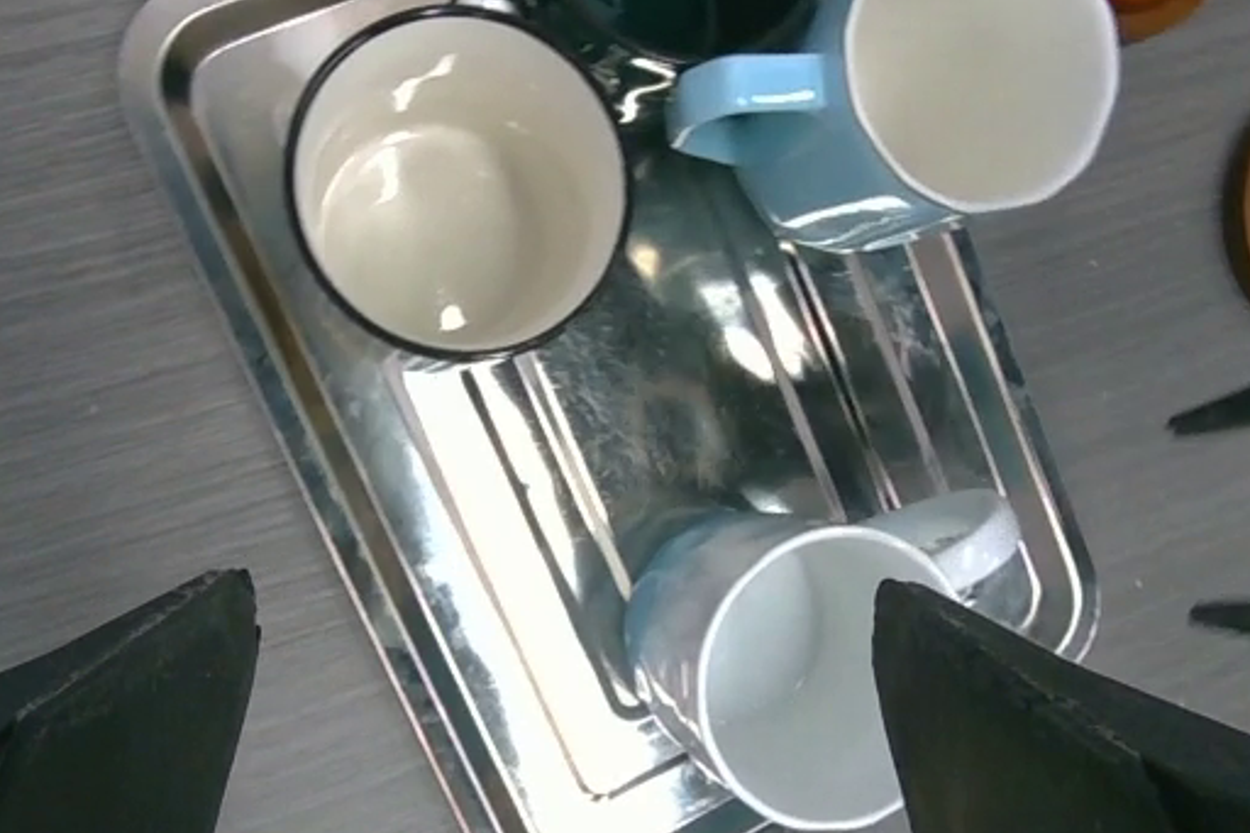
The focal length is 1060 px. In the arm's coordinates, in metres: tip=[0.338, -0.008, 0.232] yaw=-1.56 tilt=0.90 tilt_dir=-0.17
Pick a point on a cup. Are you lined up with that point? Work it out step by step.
Cup: pixel (926, 118)
Where the gripper would land if lowered straight down: (432, 525)
Gap right in the picture ≈ 0.142 m
Gap up in the picture ≈ 0.124 m
Picture right, in the arm's axes = (cos(yaw), sin(yaw)) = (cos(-1.56), sin(-1.56)) = (0.011, -1.000)
Picture up, in the arm's axes = (-sin(yaw), cos(yaw)) = (1.000, 0.011)
Move = gap right × picture right + gap up × picture up = 0.142 × (0.011, -1.000) + 0.124 × (1.000, 0.011) = (0.126, -0.141) m
Target = tip + move = (0.338, -0.008) + (0.126, -0.141) = (0.464, -0.149) m
Distance to move = √(0.126² + (-0.141)²) = 0.189 m
Lined up (within 0.02 m)? 0.189 ≥ 0.02, so no
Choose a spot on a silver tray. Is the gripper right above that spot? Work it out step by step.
Silver tray: pixel (770, 379)
Where the gripper would land if lowered straight down: (432, 525)
Gap right in the picture ≈ 0.124 m
Gap up in the picture ≈ 0.052 m
Picture right, in the arm's axes = (cos(yaw), sin(yaw)) = (cos(-1.56), sin(-1.56)) = (0.011, -1.000)
Picture up, in the arm's axes = (-sin(yaw), cos(yaw)) = (1.000, 0.011)
Move = gap right × picture right + gap up × picture up = 0.124 × (0.011, -1.000) + 0.052 × (1.000, 0.011) = (0.053, -0.123) m
Target = tip + move = (0.338, -0.008) + (0.053, -0.123) = (0.391, -0.131) m
Distance to move = √(0.053² + (-0.123)²) = 0.134 m
Lined up (within 0.02 m)? 0.134 ≥ 0.02, so no
